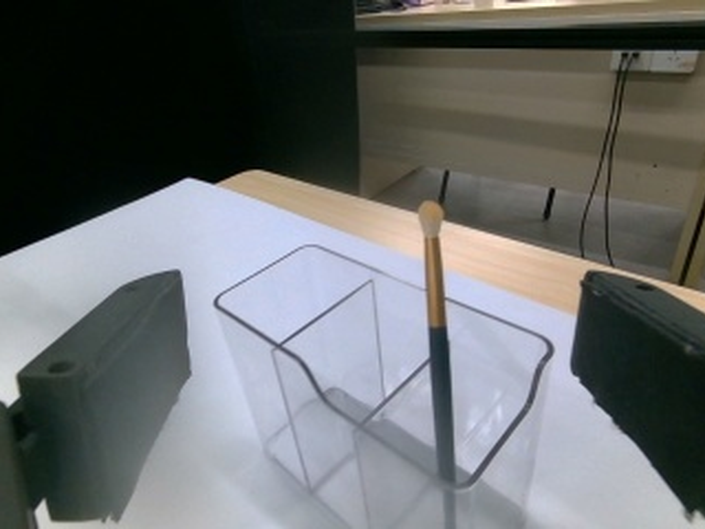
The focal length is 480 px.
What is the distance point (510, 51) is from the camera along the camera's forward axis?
133.5 cm

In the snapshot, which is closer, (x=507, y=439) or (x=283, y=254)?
(x=507, y=439)

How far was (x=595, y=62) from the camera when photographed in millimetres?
1206

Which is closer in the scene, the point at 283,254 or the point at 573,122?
the point at 283,254

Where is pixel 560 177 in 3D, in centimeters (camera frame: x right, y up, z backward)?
(60.7, 25.5, -141.1)

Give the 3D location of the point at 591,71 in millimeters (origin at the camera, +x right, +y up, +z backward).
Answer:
(606, 489, -1223)

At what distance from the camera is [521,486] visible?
0.603 feet

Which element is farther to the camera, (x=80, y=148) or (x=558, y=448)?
(x=80, y=148)

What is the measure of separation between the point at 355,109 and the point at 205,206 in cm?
92.4

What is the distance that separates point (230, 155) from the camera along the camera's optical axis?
4.657ft

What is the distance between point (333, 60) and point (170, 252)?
98.3 centimetres

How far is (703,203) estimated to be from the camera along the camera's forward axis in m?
1.22

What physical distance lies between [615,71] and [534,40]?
0.39m

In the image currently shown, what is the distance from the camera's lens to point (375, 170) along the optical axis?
2.09m

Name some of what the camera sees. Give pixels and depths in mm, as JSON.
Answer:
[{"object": "makeup brush", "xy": [439, 331], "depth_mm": 184}]

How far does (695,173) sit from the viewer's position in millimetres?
1196

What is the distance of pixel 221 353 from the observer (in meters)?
0.33

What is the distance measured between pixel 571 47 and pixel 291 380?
95.1cm
